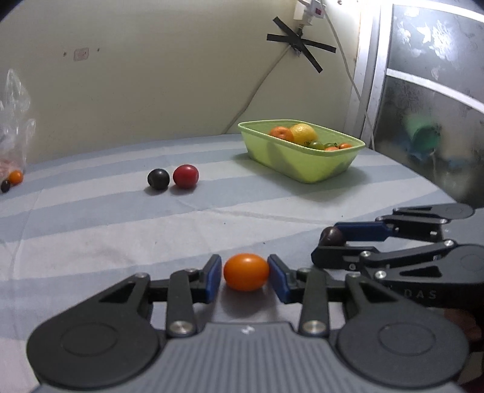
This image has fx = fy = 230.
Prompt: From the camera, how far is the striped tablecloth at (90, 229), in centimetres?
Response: 18.1 centimetres

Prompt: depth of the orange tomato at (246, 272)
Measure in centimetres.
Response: 13.2 centimetres

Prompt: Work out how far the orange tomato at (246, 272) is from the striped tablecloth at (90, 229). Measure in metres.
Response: 0.161 metres

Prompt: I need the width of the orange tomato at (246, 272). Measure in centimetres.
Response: 2.9 centimetres

